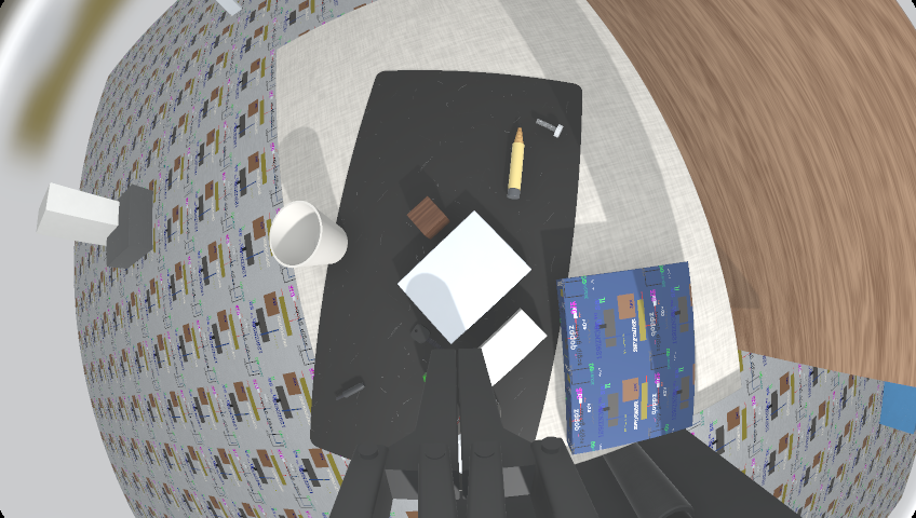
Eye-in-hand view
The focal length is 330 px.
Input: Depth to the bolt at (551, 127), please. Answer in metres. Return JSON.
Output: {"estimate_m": 0.425}
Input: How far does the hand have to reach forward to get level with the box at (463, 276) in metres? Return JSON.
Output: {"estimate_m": 0.288}
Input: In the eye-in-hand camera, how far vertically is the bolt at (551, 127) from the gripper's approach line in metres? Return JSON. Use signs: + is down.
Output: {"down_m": -0.155}
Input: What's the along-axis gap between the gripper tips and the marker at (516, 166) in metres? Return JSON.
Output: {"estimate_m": 0.330}
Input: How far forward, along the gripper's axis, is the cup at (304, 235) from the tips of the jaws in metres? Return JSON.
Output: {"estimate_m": 0.336}
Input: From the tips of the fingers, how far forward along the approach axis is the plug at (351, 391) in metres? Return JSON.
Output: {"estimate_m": 0.274}
